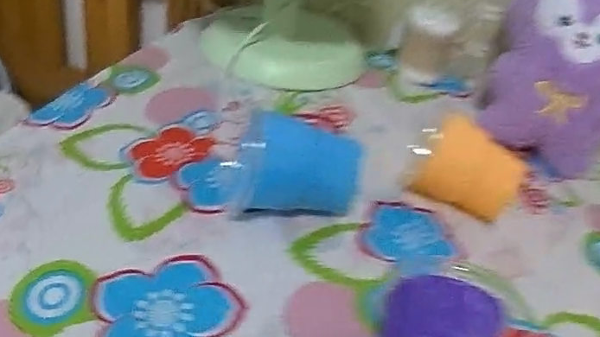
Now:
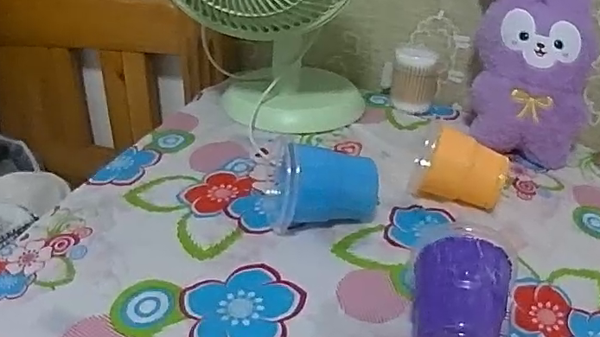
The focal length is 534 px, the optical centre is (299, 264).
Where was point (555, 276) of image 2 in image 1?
[552, 322]
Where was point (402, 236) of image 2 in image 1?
[379, 241]
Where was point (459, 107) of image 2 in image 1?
[474, 85]
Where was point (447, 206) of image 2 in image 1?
[440, 208]
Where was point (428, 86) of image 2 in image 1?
[442, 55]
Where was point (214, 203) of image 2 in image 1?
[162, 166]
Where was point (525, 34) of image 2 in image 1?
[565, 19]
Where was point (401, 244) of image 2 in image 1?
[376, 252]
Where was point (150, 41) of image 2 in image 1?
out of view
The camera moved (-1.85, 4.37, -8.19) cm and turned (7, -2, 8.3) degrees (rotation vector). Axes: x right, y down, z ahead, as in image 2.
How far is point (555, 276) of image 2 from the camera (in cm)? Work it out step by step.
In image 1: (552, 322)
Lens distortion: too large to triangulate
Estimated depth: about 41.1 cm
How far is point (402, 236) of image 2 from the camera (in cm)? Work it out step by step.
In image 1: (379, 241)
Lens distortion: small
With the camera's turn undone = (379, 241) rotated by (-7, 2, -8.3) degrees = (399, 293)
Shift in y = 293 - 236 = 57 px
Pixels from centre = 293 - 264 = 29 px
Depth = (focal length * move down - pixels from centre * move ahead) / shift = (534 * 4.37 - 29 * (-8.19)) / 57 = (2333.58 - (-237.51)) / 57 = 2571.09 / 57 = 45.1 cm
